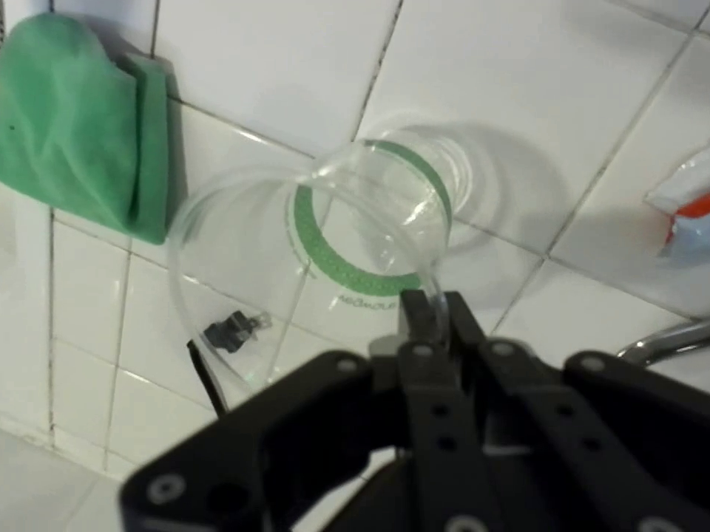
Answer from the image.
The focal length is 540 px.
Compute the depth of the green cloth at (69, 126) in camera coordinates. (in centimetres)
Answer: 27.1 cm.
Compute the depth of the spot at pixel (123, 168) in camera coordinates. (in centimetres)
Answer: 27.8 cm.
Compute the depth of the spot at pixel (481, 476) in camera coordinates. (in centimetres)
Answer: 8.0 cm.
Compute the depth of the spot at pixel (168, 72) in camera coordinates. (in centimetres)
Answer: 27.2 cm.
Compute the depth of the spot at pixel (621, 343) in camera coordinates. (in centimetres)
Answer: 28.7 cm.
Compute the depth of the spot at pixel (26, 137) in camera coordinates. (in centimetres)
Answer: 29.1 cm.
